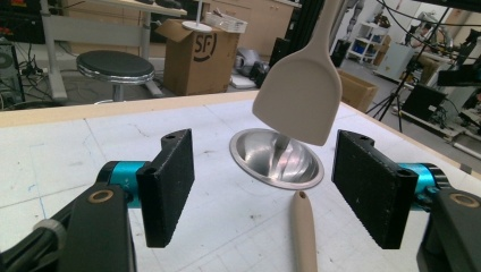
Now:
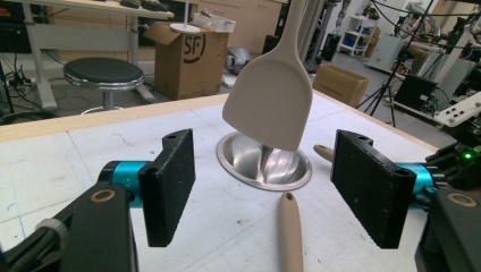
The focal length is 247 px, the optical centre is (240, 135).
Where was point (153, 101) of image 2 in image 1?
[162, 97]
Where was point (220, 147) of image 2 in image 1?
[233, 143]
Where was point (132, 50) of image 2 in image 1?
[143, 46]
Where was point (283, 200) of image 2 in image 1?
[296, 198]
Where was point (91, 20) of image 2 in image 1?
[104, 15]
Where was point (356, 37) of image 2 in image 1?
[366, 45]
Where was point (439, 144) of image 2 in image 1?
[448, 154]
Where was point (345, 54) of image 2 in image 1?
[354, 61]
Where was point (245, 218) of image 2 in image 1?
[258, 213]
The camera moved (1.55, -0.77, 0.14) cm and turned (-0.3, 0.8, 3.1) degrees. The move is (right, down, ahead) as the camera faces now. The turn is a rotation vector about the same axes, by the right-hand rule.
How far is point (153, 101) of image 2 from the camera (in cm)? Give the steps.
Match in image 1: (162, 97)
Lens distortion: small
Corrected for the turn = (162, 97) rotated by (0.3, -0.8, -3.1) degrees = (156, 100)
Parallax in x = 156 - 153 = 3 px, too small to triangulate
Depth: about 179.8 cm
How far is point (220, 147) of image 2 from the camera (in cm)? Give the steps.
Match in image 1: (233, 143)
Lens distortion: small
Corrected for the turn = (233, 143) rotated by (0.3, -0.8, -3.1) degrees = (230, 142)
Parallax in x = 230 - 220 = 10 px
Pixels from centre = 230 - 240 = -10 px
Depth = (focal length * move right - pixels from centre * move ahead) / parallax = (247 * 1.55 - (-10) * 0.14) / 10 = (382.85 - (-1.4)) / 10 = 384.25 / 10 = 38.4 cm
